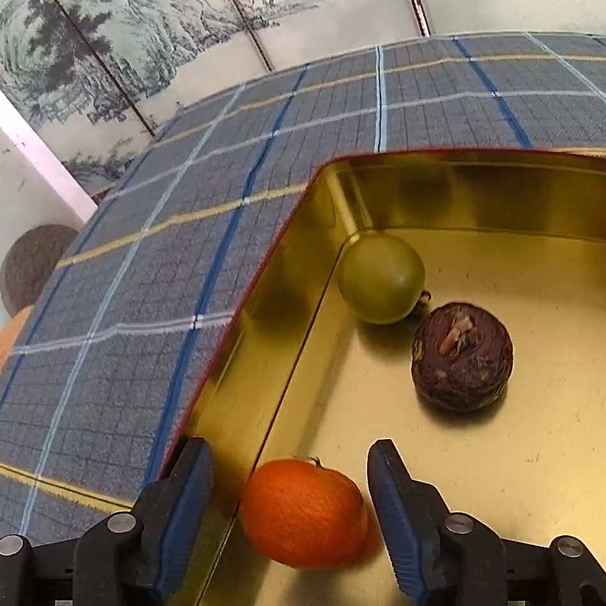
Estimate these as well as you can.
Prompt: After rotating the frame by 180°, which direction from the orange fruit @ (303, 512), left or right, would you look to find the dark wrinkled fruit @ (463, 356)?
Response: Left

Prompt: Someone behind the camera is looking at the dark wrinkled fruit @ (463, 356). Which way should they turn their head to see the orange fruit @ (303, 512), right or left?
Response: Left

Prompt: Reading the image from its top edge downward, does the green tomato @ (382, 278) come before the orange fruit @ (303, 512)?
Response: Yes

